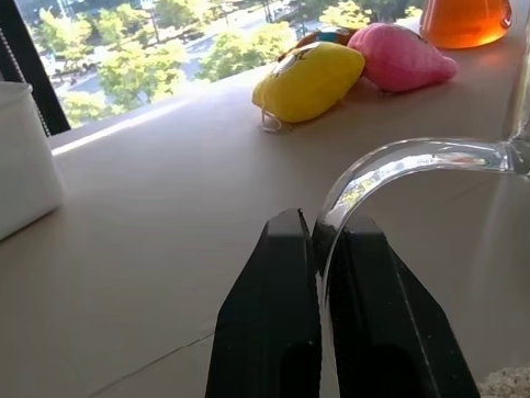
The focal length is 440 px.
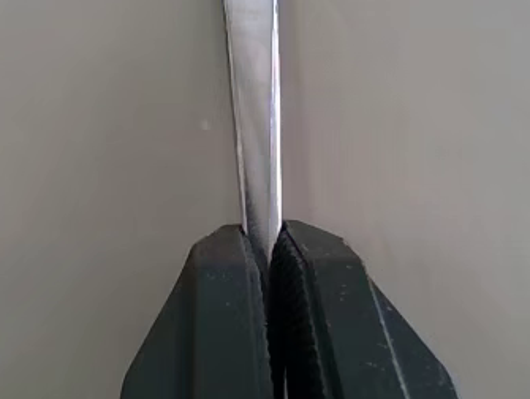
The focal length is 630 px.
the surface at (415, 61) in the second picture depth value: 0.11 m
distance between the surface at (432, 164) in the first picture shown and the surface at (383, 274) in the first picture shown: 0.03 m
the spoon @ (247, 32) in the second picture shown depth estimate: 0.11 m
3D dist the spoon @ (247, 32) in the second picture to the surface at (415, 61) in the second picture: 0.03 m
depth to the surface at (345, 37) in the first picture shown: 0.42 m
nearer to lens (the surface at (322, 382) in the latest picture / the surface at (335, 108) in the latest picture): the surface at (322, 382) in the latest picture
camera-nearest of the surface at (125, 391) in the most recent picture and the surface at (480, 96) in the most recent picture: the surface at (125, 391) in the most recent picture
